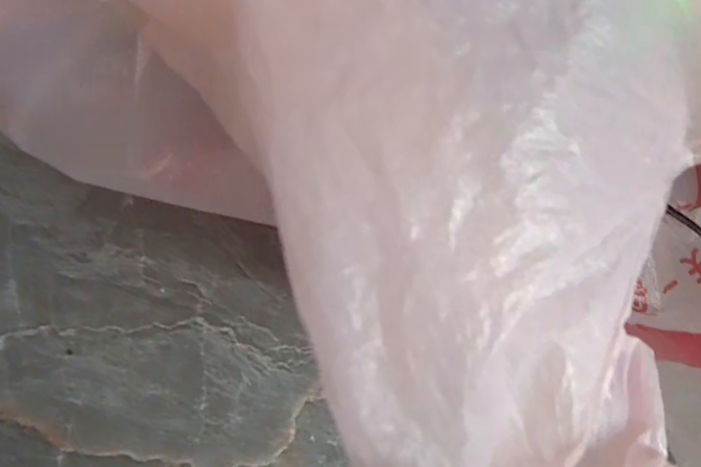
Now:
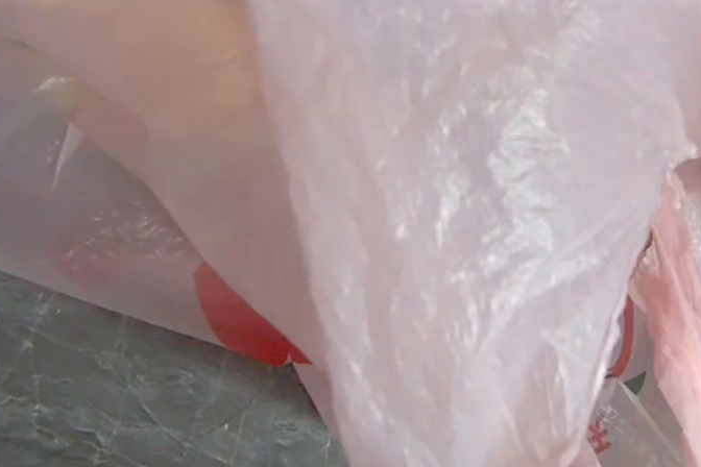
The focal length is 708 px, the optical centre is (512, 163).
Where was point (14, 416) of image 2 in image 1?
[122, 266]
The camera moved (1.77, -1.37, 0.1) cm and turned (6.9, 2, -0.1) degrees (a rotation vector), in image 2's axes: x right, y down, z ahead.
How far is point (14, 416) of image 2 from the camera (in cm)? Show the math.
In image 1: (122, 266)
Lens distortion: small, but non-square pixels can throw off triangulation
Estimated depth ≈ 19.5 cm
